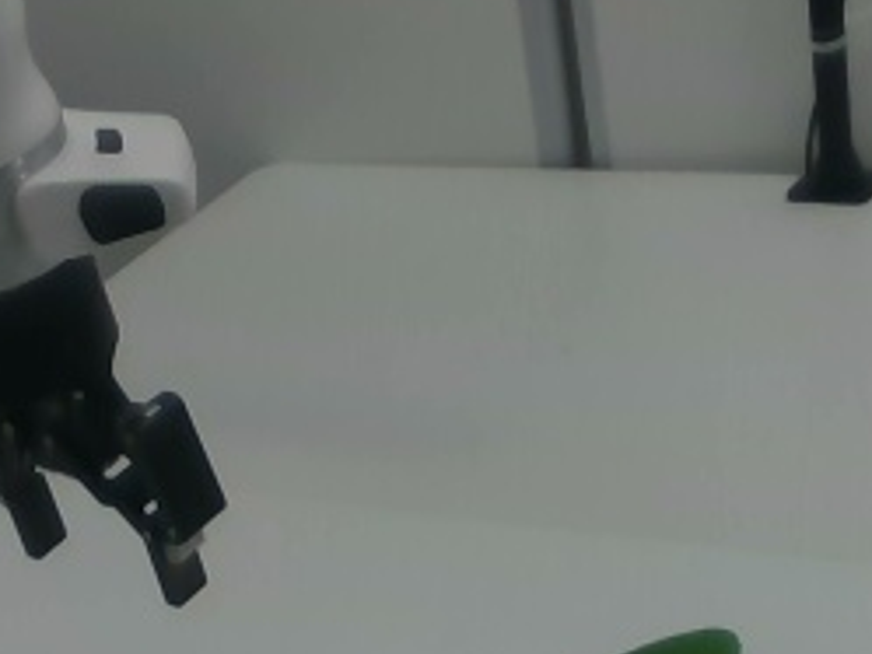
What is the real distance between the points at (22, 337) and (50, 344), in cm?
1.2
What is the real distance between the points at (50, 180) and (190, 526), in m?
0.156
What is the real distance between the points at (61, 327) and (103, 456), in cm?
6.5
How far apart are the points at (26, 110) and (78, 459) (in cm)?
15.3
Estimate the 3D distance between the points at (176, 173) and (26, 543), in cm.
22.4
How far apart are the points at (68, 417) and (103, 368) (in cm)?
2.7
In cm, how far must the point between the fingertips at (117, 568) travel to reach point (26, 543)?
4.7
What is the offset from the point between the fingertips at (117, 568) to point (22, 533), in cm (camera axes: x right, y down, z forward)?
-4.5, -1.6, 1.0
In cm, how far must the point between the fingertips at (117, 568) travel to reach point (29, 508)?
5.0
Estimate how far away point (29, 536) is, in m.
0.977
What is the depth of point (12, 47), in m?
0.794
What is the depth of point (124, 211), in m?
0.824
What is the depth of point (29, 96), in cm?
80.8
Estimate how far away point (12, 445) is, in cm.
91.2
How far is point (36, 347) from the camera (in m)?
0.850
